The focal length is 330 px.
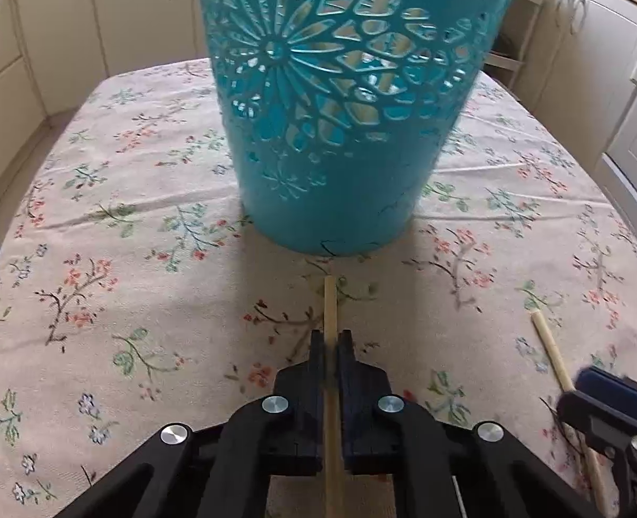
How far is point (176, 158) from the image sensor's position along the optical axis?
0.659 feet

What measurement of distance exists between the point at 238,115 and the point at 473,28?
3.44 inches

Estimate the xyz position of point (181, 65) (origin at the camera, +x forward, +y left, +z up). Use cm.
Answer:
(30.3, 16.0, 22.2)

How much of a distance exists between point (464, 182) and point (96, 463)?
0.26 m

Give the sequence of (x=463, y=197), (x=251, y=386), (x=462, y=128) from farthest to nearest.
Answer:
(x=462, y=128), (x=463, y=197), (x=251, y=386)

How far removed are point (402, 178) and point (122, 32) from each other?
4.119 ft

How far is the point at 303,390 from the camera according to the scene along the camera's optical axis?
83mm

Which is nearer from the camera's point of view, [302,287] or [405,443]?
[405,443]

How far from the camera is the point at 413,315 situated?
0.477ft

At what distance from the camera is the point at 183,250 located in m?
0.16

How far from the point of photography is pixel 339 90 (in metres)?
0.09

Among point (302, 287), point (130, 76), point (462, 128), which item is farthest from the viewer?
point (130, 76)

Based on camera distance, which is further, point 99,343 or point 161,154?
point 161,154

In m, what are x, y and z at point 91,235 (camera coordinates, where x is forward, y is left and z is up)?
(0.157, 0.133, 0.014)

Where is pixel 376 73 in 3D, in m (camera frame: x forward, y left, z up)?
(0.081, -0.016, 0.053)

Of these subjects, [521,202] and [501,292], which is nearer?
[501,292]

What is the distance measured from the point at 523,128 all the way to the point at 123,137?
0.38 metres

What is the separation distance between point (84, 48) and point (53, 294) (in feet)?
4.15

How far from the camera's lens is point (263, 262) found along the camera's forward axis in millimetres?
157

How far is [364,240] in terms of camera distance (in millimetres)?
156

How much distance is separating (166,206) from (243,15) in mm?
127

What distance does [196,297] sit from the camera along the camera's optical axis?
5.61 inches

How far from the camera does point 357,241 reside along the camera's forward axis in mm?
155
